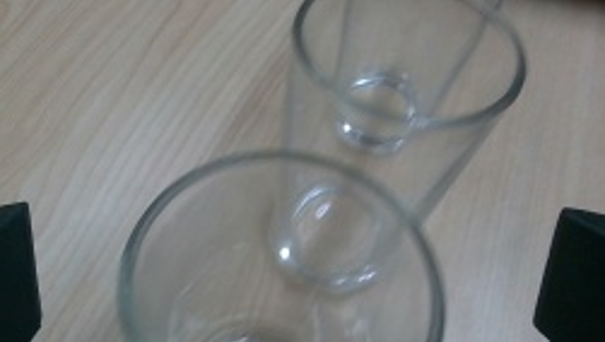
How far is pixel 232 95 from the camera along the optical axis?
278 millimetres

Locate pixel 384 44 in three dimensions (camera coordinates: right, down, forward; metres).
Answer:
(0.029, -0.045, 0.197)

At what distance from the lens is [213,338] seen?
0.654 ft

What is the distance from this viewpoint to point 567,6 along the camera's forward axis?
35.6 centimetres

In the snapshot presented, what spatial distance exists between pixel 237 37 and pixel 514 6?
0.177m

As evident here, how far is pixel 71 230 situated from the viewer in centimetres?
21.9

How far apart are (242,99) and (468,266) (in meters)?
0.137

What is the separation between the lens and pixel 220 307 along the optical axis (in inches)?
8.15

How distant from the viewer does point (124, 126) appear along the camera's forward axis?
0.842 ft

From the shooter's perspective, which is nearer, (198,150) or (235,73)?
(198,150)

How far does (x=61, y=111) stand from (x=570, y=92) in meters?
0.275

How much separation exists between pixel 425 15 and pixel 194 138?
12.4 cm

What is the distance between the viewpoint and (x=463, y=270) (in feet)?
0.768

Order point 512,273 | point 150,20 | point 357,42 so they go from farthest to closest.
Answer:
point 150,20
point 512,273
point 357,42

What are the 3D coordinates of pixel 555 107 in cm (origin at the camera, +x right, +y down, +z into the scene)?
(13.5, -3.4, 30.2)

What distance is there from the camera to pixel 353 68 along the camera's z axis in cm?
20.4

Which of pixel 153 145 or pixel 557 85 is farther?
pixel 557 85

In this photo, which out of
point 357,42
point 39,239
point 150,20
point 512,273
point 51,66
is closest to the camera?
point 357,42

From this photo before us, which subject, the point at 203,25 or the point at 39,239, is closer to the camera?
the point at 39,239

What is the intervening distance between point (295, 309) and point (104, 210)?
96 millimetres

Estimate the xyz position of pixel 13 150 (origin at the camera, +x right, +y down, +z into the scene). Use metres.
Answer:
(-0.140, -0.010, 0.239)

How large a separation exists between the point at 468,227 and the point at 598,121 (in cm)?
10.9

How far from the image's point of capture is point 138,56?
0.939 feet
